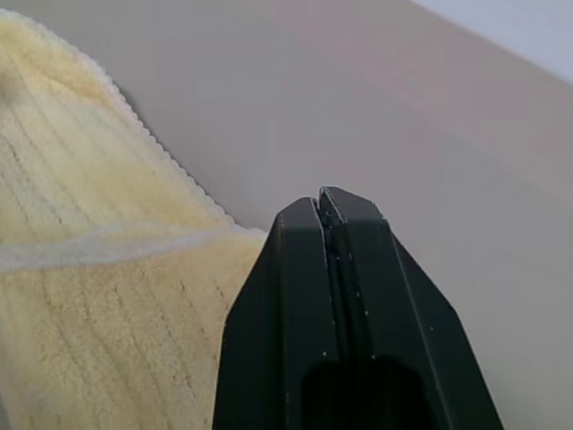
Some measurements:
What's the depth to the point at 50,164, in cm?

22.2 cm from the camera.

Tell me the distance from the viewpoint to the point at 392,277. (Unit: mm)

Around 68 mm.

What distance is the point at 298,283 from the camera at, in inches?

2.6 in, roughly.

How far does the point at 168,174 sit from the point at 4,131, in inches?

The distance is about 3.2 in.

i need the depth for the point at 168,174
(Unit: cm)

Approximately 23.6 cm.

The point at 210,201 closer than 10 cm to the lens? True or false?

false

